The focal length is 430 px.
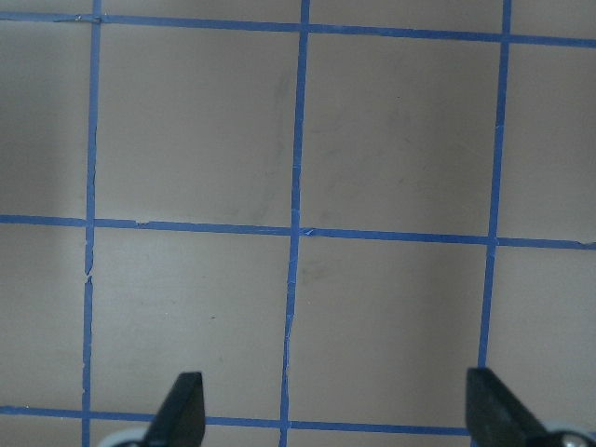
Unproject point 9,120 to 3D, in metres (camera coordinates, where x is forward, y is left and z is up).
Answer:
(0.507, 0.341, 0.123)

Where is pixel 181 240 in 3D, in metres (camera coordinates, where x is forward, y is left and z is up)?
(0.517, 0.141, -0.019)

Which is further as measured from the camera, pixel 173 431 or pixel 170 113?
pixel 170 113

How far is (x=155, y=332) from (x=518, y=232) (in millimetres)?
453

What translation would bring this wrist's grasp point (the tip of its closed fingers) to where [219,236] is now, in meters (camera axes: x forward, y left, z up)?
(0.356, 0.108, 0.045)

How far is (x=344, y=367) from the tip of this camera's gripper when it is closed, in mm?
387

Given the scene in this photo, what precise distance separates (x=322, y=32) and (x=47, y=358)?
511mm

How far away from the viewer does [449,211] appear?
51.7 centimetres

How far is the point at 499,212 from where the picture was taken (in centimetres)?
51.7

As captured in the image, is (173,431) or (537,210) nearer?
(173,431)

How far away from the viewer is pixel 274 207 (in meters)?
0.515

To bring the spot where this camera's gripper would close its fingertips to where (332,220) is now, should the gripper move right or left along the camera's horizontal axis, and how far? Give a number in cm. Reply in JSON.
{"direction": "right", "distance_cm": 2.8}

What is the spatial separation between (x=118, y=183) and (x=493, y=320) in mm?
479

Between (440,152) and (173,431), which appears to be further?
(440,152)

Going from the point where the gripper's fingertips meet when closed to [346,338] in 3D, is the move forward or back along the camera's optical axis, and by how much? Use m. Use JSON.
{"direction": "forward", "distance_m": 0.365}

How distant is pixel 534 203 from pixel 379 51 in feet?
0.845

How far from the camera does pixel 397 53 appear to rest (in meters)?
0.505

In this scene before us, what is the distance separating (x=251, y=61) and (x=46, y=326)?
15.80 inches

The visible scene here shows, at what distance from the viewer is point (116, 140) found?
1.670ft

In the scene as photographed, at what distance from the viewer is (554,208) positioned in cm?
51.6

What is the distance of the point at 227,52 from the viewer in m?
0.504

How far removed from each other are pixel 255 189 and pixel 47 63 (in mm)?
284

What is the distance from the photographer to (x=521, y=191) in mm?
515

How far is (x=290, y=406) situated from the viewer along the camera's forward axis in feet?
1.737

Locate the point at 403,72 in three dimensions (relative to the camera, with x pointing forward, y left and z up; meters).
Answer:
(0.506, -0.122, 0.179)
